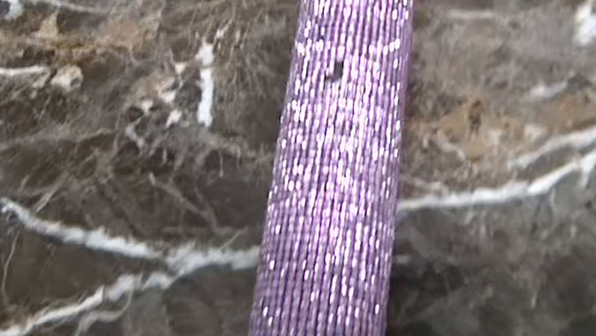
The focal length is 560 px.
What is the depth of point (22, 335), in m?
0.193
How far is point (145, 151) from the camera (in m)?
0.218
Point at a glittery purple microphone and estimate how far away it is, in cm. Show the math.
Location: (336, 175)
Edges: (278, 135), (400, 148)
Apparent size = √((400 − 278)² + (148 − 135)²) = 123 px
Real size ≈ 3.5 cm
Depth = focal length × real size / apparent size = 560 × 3.5 / 123 = 15.9 cm
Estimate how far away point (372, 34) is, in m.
0.169
